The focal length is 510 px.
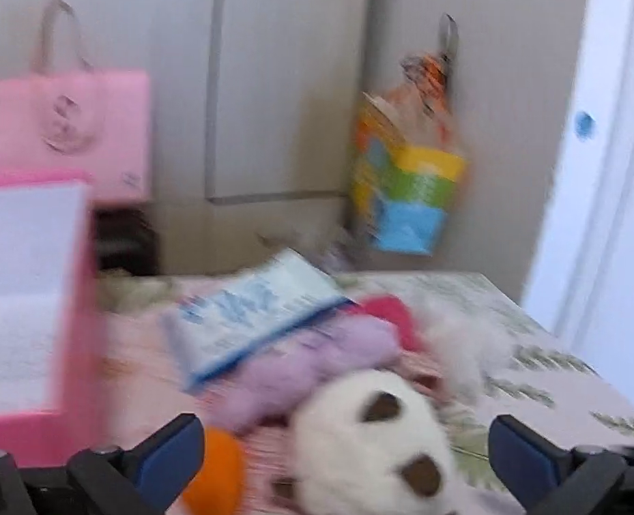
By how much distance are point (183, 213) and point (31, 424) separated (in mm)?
1024

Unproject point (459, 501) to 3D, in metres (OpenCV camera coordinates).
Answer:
(0.077, 0.132, 0.247)

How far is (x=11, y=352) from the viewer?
0.318 meters

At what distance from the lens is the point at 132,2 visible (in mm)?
888

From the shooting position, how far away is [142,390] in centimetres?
31.1

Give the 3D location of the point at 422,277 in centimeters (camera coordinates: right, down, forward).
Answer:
(10.8, 2.0, 51.9)

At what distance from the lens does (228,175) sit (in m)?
1.131

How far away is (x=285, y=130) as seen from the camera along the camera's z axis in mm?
1142

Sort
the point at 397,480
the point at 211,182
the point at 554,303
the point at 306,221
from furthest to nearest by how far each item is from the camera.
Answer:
the point at 306,221 > the point at 211,182 > the point at 554,303 > the point at 397,480

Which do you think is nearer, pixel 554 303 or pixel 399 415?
pixel 399 415

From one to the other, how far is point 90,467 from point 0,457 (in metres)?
0.021

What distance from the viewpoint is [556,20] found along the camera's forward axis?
0.594 meters

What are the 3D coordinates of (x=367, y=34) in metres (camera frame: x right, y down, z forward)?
(0.117, -0.546, 1.154)

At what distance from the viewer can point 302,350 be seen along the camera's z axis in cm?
28.7

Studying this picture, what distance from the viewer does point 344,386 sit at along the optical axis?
0.224m

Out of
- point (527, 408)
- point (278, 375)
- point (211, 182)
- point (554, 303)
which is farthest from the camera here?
point (211, 182)

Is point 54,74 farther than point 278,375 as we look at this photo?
Yes

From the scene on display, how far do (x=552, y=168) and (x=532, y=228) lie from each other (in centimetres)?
9.3

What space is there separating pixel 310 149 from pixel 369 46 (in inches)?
11.46

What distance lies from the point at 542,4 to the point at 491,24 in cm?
12.4

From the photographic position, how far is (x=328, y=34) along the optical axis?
108.6 cm

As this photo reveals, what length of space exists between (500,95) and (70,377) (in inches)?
28.77

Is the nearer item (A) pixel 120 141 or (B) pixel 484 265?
(B) pixel 484 265
